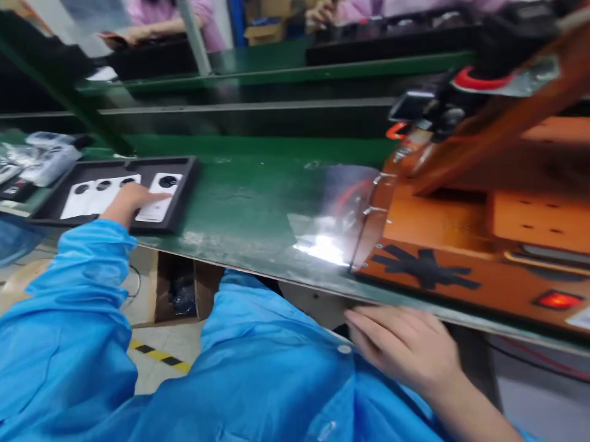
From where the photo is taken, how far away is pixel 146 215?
392mm

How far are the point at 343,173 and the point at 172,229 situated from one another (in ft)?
1.414

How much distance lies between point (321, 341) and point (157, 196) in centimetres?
50.2

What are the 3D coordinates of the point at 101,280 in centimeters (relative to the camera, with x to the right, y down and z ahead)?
(-28.3, 12.0, 22.2)

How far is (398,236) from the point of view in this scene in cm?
32.1

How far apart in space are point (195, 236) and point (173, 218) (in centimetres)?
7.4

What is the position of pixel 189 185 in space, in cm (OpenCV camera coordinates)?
(-26.3, -12.1, 44.8)

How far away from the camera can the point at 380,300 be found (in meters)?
0.379

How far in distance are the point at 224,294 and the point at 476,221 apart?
509 mm

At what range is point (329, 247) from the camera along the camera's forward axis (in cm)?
54.1

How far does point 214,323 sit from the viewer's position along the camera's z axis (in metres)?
0.455

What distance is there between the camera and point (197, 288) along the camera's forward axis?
61.9 centimetres

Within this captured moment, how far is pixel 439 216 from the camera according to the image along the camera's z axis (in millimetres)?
342

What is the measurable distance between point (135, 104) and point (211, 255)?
1511mm

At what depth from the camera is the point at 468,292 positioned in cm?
33.5

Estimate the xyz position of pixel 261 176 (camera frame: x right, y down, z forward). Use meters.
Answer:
(-0.085, -0.146, 0.492)

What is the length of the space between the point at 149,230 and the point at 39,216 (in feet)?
1.227

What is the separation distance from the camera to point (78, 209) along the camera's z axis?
39.3 centimetres
